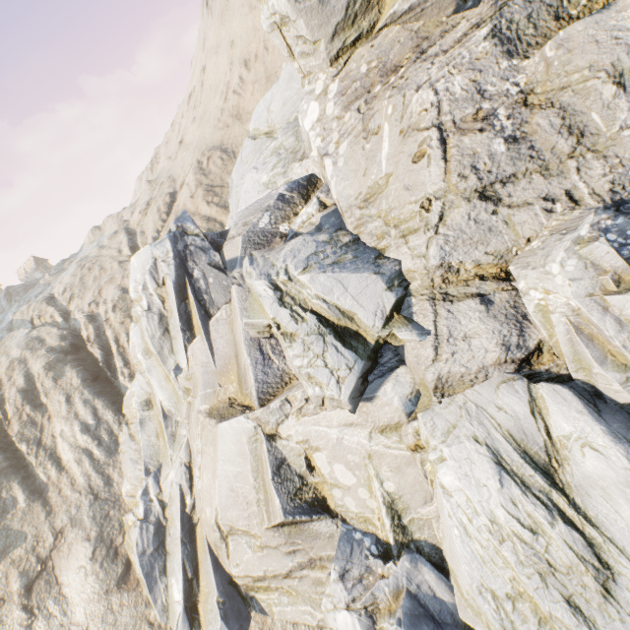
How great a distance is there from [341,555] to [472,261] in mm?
9653

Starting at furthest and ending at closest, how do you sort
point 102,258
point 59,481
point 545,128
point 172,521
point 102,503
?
point 102,258 → point 59,481 → point 102,503 → point 172,521 → point 545,128

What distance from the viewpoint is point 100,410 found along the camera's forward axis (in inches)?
775

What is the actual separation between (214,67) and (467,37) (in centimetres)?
4405

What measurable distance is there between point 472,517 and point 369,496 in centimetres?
320

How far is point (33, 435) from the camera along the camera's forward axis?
20.4 meters

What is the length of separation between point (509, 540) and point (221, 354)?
35.8 ft

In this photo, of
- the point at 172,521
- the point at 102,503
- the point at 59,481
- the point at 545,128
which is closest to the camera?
the point at 545,128

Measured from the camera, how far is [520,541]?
272 inches

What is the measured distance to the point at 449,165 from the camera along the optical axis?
28.5ft

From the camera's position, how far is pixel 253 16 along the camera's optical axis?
34.8 meters

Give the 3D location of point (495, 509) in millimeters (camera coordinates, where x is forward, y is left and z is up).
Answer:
(7262, -4164, -4482)

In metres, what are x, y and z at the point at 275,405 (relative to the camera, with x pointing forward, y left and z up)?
(11.47, 1.45, -3.28)

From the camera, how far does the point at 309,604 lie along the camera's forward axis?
10773 mm

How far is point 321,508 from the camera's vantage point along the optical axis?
10570mm

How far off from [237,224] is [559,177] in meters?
11.0

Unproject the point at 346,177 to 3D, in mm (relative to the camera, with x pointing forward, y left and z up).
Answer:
(10945, -1077, 4771)

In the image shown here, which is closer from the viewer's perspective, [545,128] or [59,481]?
[545,128]

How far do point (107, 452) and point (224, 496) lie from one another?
1043cm

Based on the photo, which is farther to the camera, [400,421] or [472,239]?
[400,421]

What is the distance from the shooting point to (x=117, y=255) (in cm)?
3244

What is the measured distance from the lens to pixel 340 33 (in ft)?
34.5

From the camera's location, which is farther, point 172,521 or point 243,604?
point 172,521
